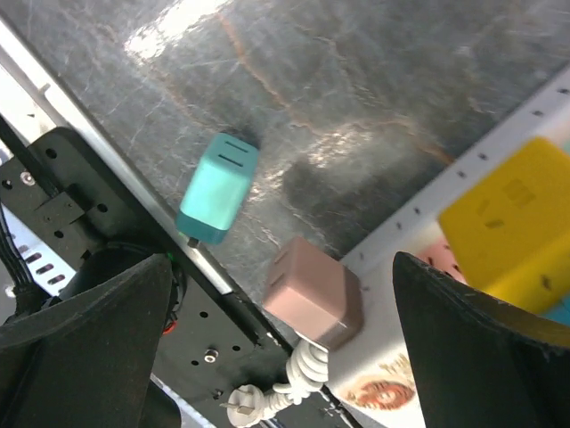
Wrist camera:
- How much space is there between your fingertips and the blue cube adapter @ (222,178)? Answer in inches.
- The gap is 2.1 in.
